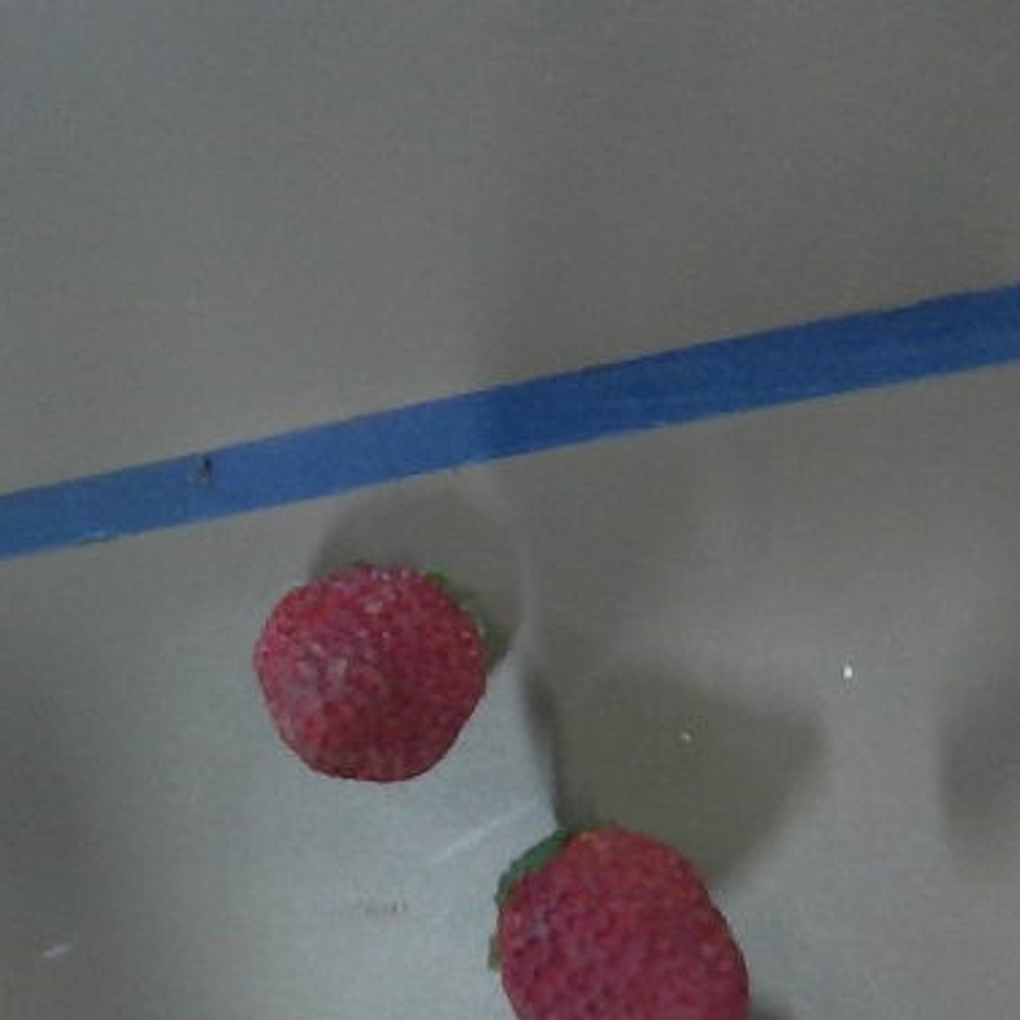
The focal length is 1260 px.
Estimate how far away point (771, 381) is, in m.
0.168
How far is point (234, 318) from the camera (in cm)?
17.9
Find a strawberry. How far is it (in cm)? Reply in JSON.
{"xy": [370, 663], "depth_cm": 16.2}
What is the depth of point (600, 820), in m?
0.190
